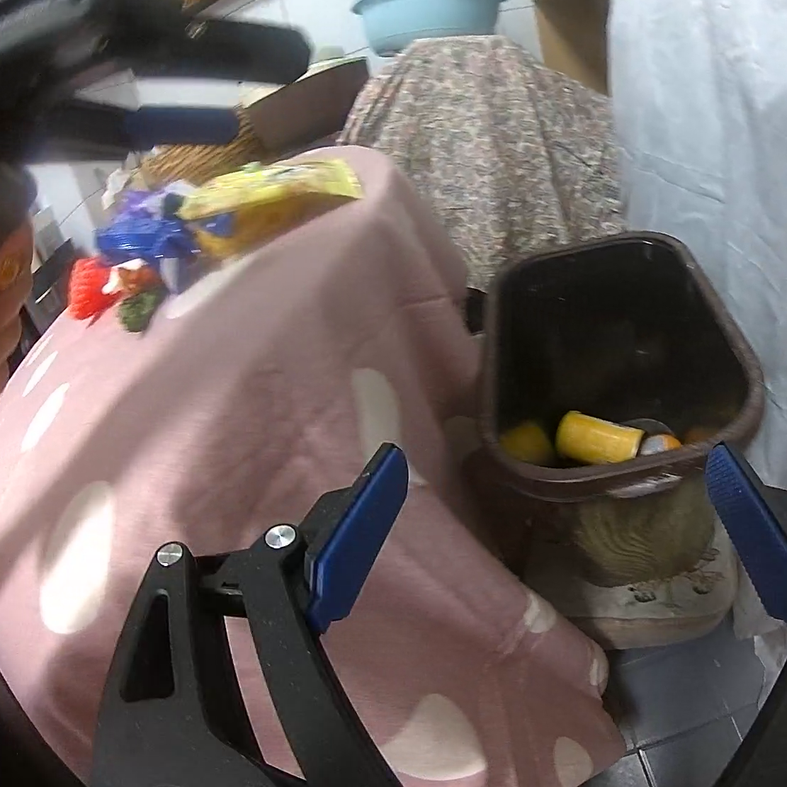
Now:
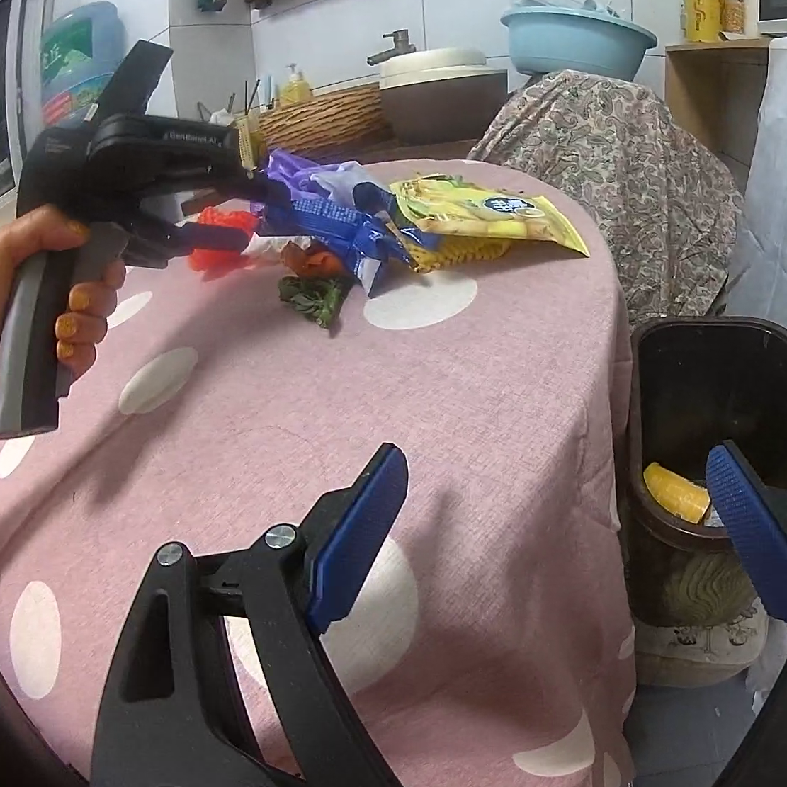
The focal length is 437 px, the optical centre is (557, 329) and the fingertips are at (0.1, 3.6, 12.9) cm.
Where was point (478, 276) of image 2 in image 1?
[262, 247]
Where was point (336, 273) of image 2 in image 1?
[154, 281]
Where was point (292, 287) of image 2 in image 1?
[125, 305]
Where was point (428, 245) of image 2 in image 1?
[222, 233]
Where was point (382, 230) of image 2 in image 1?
[177, 231]
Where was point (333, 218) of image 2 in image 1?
[142, 232]
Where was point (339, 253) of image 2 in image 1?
[150, 262]
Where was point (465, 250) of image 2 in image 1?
[254, 227]
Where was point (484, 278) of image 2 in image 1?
[266, 246]
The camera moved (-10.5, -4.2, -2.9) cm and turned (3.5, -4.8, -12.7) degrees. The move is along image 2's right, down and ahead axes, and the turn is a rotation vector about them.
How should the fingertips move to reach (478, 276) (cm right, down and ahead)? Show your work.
Match in image 1: (262, 247)
Lens distortion: too large to triangulate
Depth by eye ≈ 27.5 cm
Right of the camera = (x − centre x) × depth ÷ focal length = (478 − 557) × 27.5 ÷ 437 = -5.0 cm
Down from the camera = (y − centre y) × depth ÷ focal length = (276 − 329) × 27.5 ÷ 437 = -3.3 cm
From the fingertips = (right, down, depth) − fingertips = (-5.0, -3.3, 27.5) − (0.1, 3.6, 12.9) = (-5.1, -6.9, 14.6) cm
Would the fingertips close on that exact spot? no
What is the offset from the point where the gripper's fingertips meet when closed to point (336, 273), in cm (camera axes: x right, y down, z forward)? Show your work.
Match in image 1: (154, 281)
Lens distortion: too large to triangulate
Depth by eye ≈ 25.6 cm
Right of the camera ≈ -14.3 cm
Down from the camera ≈ -3.6 cm
From the fingertips = (right, down, depth) − fingertips = (-14.3, -3.6, 25.6) − (0.1, 3.6, 12.9) = (-14.4, -7.2, 12.7) cm
Would the fingertips close on that exact spot? no
